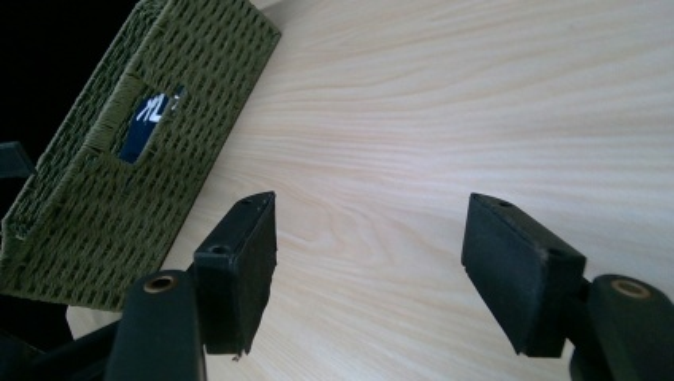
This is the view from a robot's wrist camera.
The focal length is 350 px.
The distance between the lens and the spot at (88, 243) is 34cm.
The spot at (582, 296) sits 7cm from the camera.
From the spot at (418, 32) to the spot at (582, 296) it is 25cm.
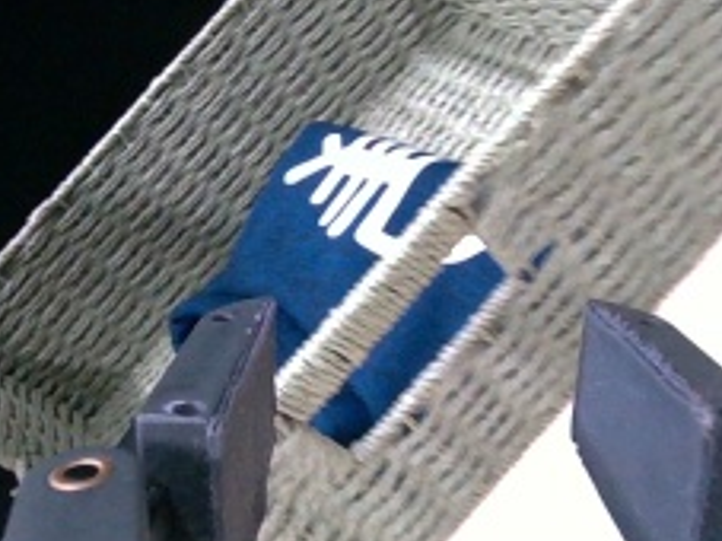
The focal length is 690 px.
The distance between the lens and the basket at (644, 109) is 23cm.
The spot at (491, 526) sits 27cm from the camera.
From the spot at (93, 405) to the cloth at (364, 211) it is 25cm.
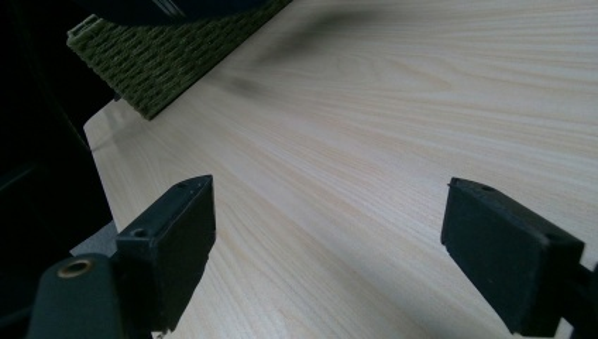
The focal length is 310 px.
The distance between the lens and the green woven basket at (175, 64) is 41cm.
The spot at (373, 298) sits 14cm from the camera.
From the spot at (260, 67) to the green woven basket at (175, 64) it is 13cm.
